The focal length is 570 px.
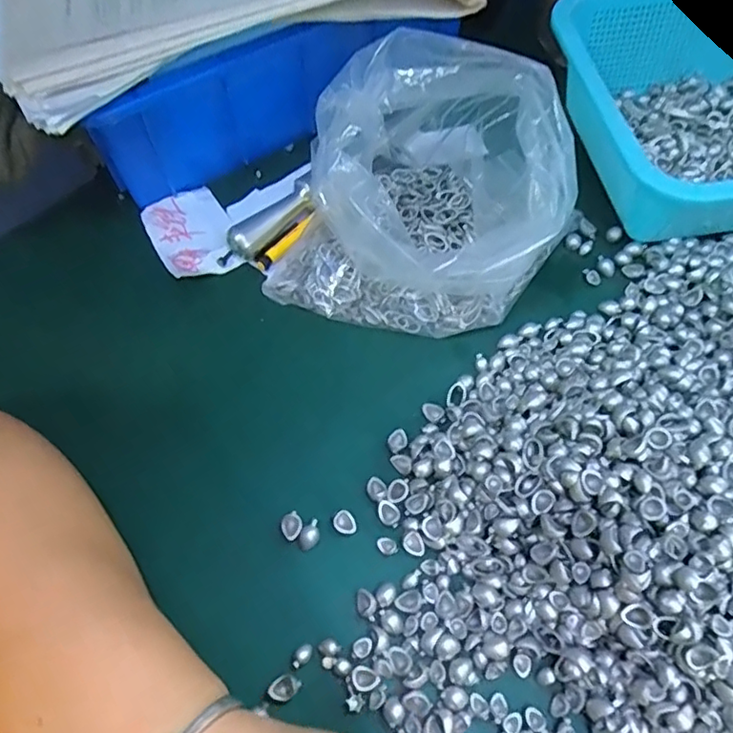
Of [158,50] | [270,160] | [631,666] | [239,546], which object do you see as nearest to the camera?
[631,666]

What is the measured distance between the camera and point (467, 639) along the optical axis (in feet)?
0.852

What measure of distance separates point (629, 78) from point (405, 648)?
411 mm

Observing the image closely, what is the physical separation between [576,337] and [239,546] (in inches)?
8.61

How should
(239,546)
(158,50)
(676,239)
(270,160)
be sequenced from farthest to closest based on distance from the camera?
(270,160)
(676,239)
(158,50)
(239,546)

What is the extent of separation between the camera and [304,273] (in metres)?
0.348

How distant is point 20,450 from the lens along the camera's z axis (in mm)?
253

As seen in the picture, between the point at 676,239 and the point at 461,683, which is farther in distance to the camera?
the point at 676,239

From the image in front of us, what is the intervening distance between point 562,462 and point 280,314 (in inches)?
7.37

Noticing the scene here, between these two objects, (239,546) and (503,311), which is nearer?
(239,546)

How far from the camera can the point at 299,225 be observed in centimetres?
36.8

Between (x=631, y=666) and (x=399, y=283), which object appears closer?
(x=631, y=666)

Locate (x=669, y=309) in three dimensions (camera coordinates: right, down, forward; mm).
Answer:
(179, -33, 340)

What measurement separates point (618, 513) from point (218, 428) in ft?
0.702

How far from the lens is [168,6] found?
31.5 cm

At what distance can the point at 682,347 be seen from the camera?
0.322 metres

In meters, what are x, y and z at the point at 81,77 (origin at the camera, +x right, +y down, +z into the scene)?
(-0.159, -0.161, 0.321)

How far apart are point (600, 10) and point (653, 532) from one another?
1.111ft

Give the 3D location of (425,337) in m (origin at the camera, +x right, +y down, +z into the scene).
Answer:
(0.035, -0.017, 0.343)

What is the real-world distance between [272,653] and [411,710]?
0.067 meters

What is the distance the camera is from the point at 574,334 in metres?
0.333

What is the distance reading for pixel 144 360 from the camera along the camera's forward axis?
0.368 metres

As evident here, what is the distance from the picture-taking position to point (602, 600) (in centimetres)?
24.6
